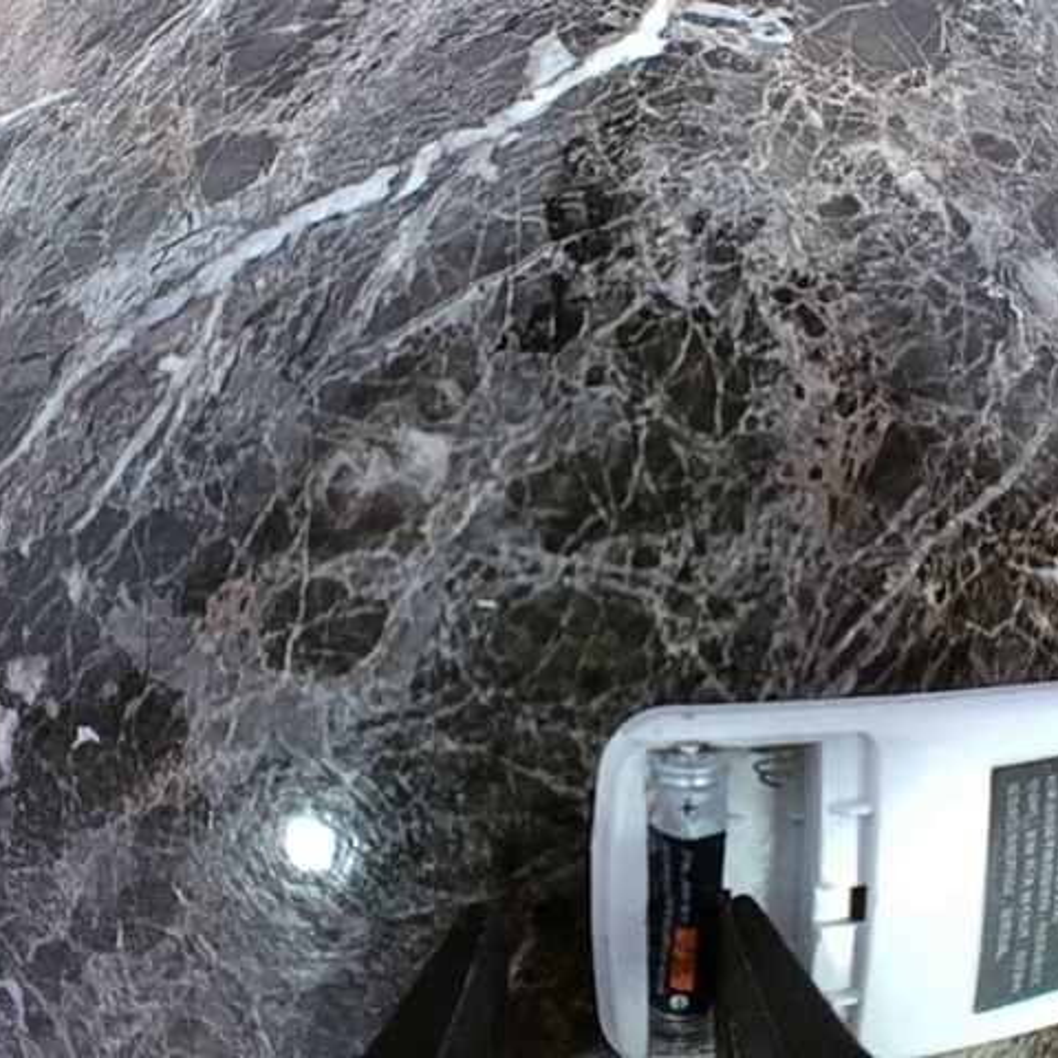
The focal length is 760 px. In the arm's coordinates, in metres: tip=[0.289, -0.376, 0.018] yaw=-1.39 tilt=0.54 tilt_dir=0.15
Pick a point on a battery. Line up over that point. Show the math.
Battery: pixel (682, 904)
Spot straight below the gripper: (610, 933)
Gap right in the picture ≈ 0.009 m
Gap up in the picture ≈ 0.008 m
Picture right, in the arm's axes = (cos(yaw), sin(yaw)) = (cos(-1.39), sin(-1.39)) = (0.180, -0.984)
Picture up, in the arm's axes = (-sin(yaw), cos(yaw)) = (0.984, 0.180)
Move = gap right × picture right + gap up × picture up = 0.009 × (0.180, -0.984) + 0.008 × (0.984, 0.180) = (0.009, -0.007) m
Target = tip + move = (0.289, -0.376) + (0.009, -0.007) = (0.298, -0.383) m
Distance to move = √(0.009² + (-0.007)²) = 0.011 m
Lined up before moving (within 0.02 m)? 0.011 < 0.02, so yes
